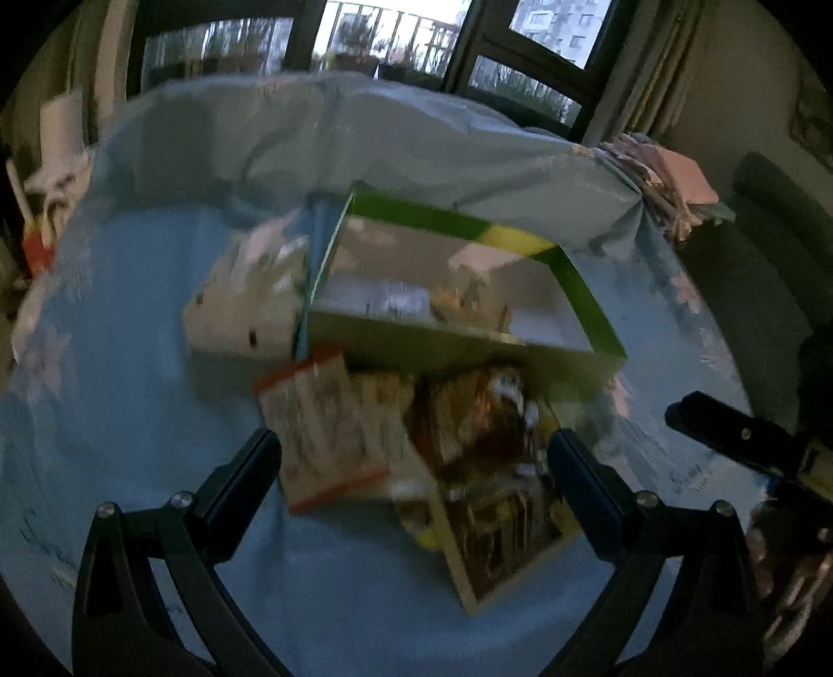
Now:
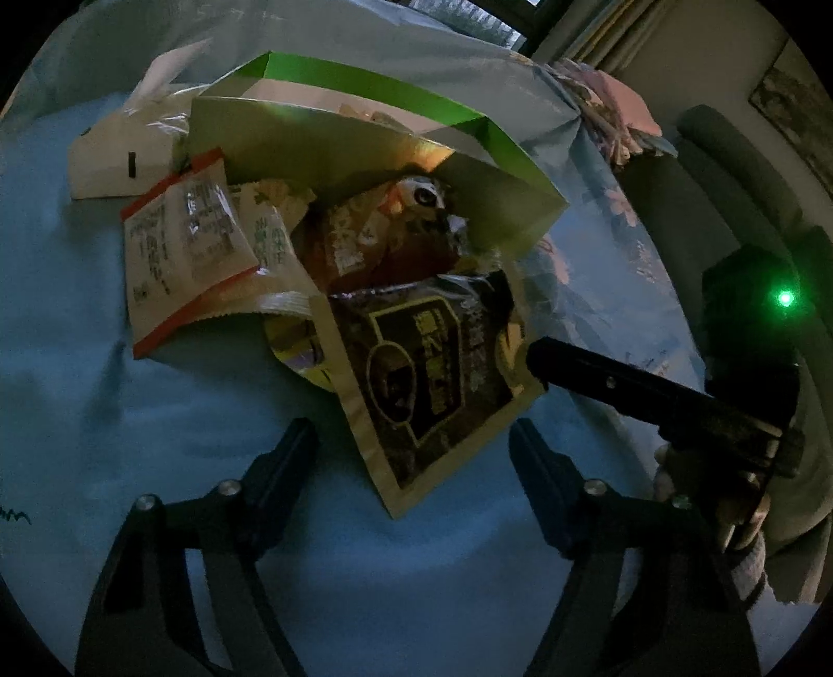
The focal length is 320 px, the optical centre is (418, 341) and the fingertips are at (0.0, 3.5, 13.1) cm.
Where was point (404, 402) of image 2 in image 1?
[484, 556]
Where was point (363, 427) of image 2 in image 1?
[458, 571]
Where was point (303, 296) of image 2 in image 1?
[421, 485]
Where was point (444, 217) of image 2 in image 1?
[522, 416]
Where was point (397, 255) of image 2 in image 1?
[486, 439]
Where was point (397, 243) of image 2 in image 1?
[486, 431]
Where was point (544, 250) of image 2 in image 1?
[608, 388]
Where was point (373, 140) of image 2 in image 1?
[465, 344]
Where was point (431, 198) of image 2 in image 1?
[513, 404]
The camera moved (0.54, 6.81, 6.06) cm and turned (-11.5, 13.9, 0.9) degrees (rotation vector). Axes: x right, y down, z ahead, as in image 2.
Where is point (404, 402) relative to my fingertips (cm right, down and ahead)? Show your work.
In image 1: (484, 556)
Lens distortion: too large to triangulate
Estimated depth: about 12.0 cm
Right of the camera = (x - centre x) * depth / focal length = (404 - 418) * 12.0 / 320 = -0.5 cm
Down from the camera = (y - centre y) * depth / focal length = (402 - 341) * 12.0 / 320 = 2.3 cm
Offset = (right, down, depth) - fingertips = (-0.5, 2.3, 12.0) - (0.0, 3.5, 13.1) = (-0.5, -1.2, -1.1) cm
Between the fingers? maybe
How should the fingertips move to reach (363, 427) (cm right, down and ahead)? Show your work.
In image 1: (458, 571)
Lens distortion: too large to triangulate
Estimated depth: about 11.2 cm
Right of the camera = (x - centre x) * depth / focal length = (363 - 418) * 11.2 / 320 = -1.9 cm
Down from the camera = (y - centre y) * depth / focal length = (427 - 341) * 11.2 / 320 = 3.0 cm
Offset = (right, down, depth) - fingertips = (-1.9, 3.0, 11.2) - (0.0, 3.5, 13.1) = (-1.9, -0.5, -1.9) cm
Between the fingers? yes
